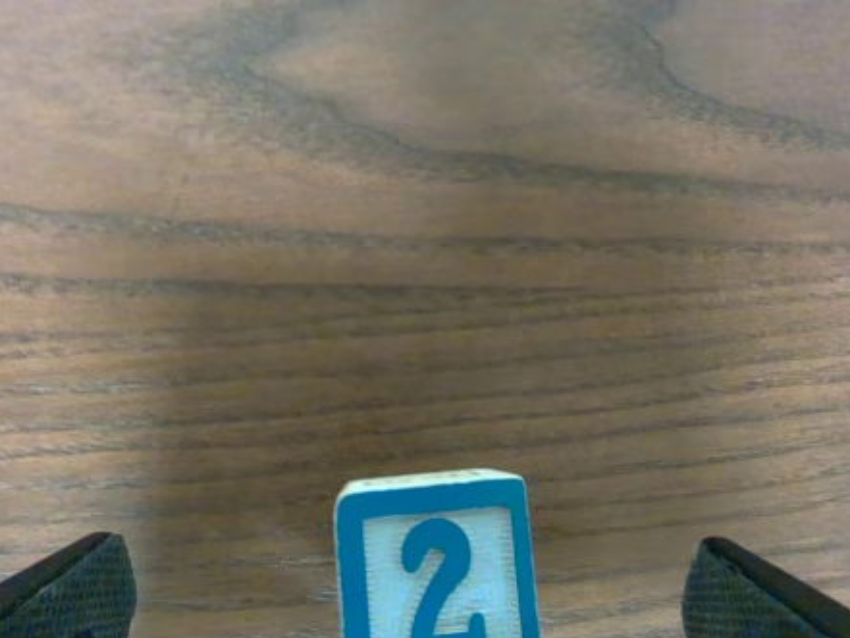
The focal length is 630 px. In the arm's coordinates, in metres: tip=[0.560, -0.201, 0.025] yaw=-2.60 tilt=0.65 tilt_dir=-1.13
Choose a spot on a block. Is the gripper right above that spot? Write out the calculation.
Block: pixel (434, 558)
Going straight down, the gripper lands at: (398, 570)
Offset right in the picture: about 0.005 m
Offset up in the picture: about 0.003 m
Picture right, in the arm's axes = (cos(yaw), sin(yaw)) = (cos(-2.60), sin(-2.60)) = (-0.857, -0.516)
Picture up, in the arm's axes = (-sin(yaw), cos(yaw)) = (0.516, -0.857)
Move = offset right * picture right + offset up * picture up = 0.005 * (-0.857, -0.516) + 0.003 * (0.516, -0.857) = (-0.003, -0.005) m
New position = tip + move = (0.560, -0.201) + (-0.003, -0.005) = (0.557, -0.206) m
Distance to move = sqrt((-0.003)^2 + (-0.005)^2) = 0.006 m
Lined up (within 0.02 m)? 0.006 < 0.02, so yes
